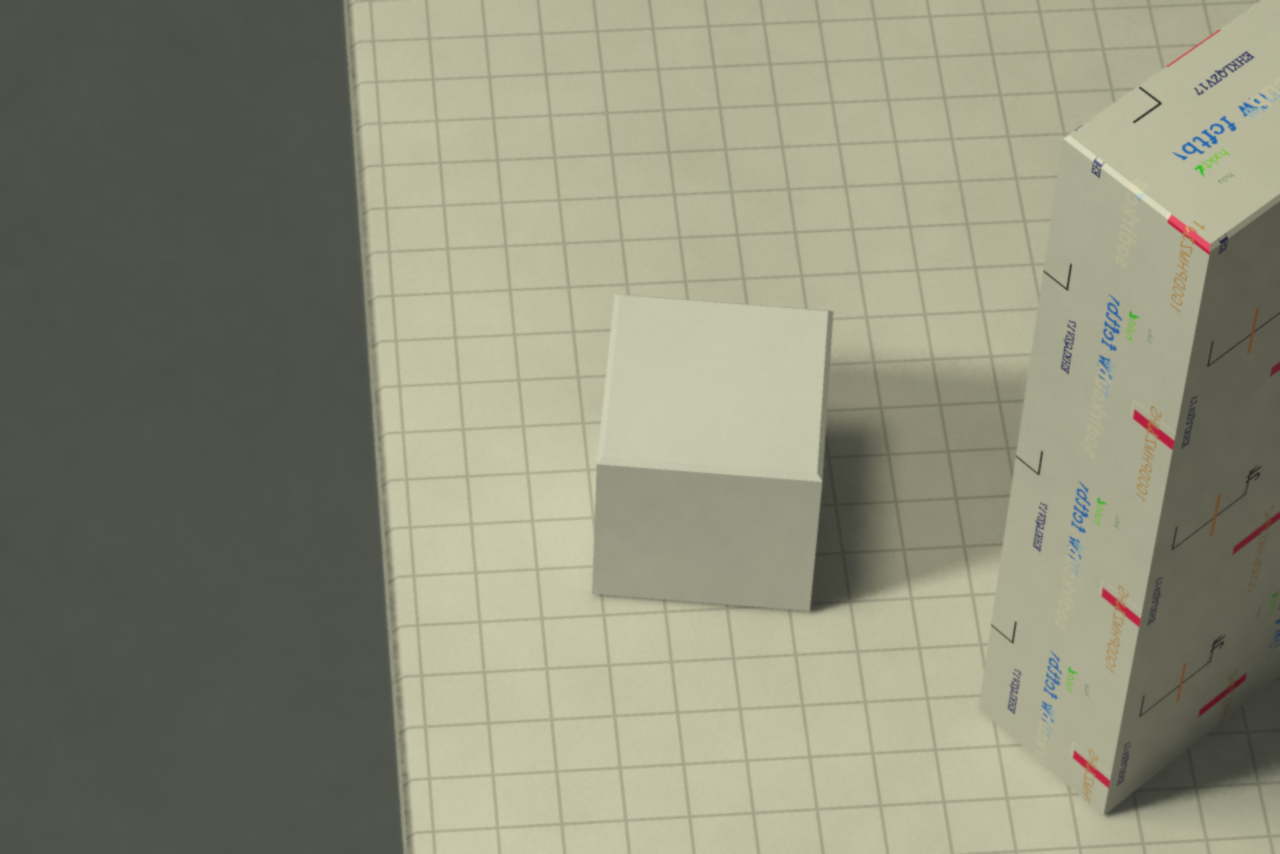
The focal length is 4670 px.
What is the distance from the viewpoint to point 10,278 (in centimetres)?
204.8

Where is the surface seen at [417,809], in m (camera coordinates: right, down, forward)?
(-0.045, 0.077, 0.944)

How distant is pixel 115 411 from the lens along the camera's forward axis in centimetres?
200.2

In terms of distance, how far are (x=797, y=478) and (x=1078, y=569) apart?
0.069 meters

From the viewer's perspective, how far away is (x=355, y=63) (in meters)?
1.076

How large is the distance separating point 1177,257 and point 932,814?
0.556 ft

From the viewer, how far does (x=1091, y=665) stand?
919 mm

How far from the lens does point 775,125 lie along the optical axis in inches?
41.98

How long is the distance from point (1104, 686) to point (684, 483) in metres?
0.096

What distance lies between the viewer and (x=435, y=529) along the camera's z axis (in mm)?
989

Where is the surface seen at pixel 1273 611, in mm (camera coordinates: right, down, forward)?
(128, 37, 945)

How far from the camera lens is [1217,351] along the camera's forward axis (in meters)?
0.842

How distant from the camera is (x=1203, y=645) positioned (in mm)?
928

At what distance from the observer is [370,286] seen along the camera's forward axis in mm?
1033

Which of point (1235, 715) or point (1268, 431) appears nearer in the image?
point (1268, 431)

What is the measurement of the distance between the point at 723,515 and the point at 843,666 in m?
0.043

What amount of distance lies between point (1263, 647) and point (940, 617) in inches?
2.73

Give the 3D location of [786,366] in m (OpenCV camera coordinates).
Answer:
(0.030, -0.012, 0.961)
